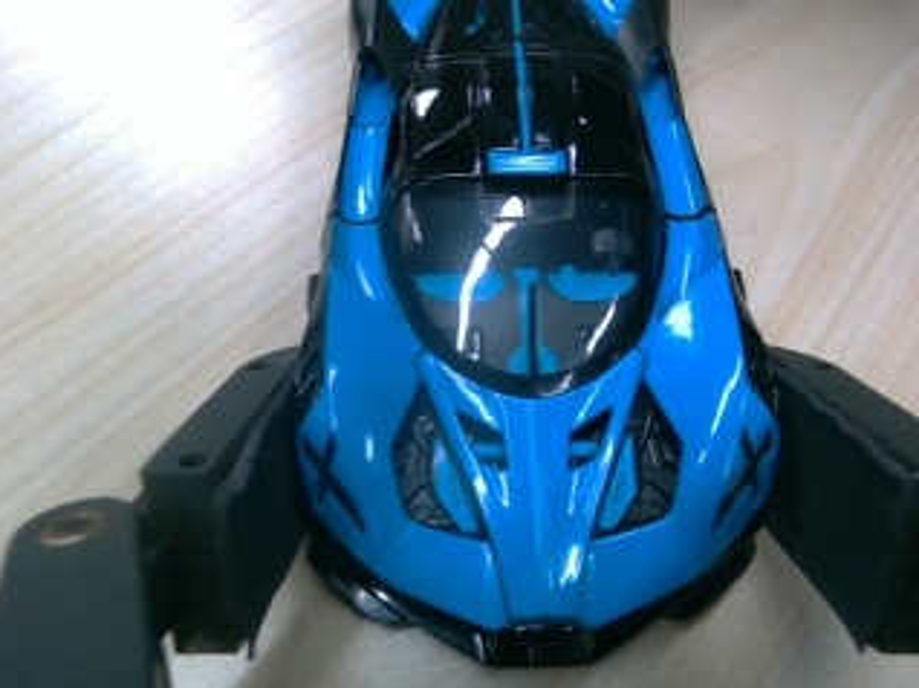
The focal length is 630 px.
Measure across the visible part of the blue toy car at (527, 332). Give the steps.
Actual span ~ 6.0 cm
Edge pixels: (307, 332), (755, 332)
Apparent span = 755 - 307 = 448 px
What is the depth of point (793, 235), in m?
0.132
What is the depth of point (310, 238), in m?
0.131
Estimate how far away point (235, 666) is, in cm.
9.0
